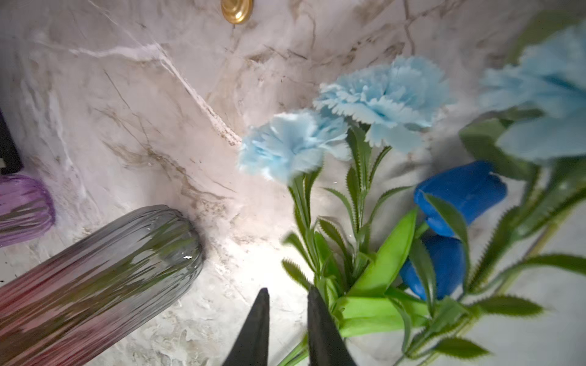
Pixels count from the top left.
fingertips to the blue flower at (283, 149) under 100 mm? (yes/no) Yes
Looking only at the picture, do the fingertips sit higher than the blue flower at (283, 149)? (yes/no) No
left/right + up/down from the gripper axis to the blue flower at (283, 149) Left: 4 mm, then up: 50 mm
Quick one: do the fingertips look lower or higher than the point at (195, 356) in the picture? Higher
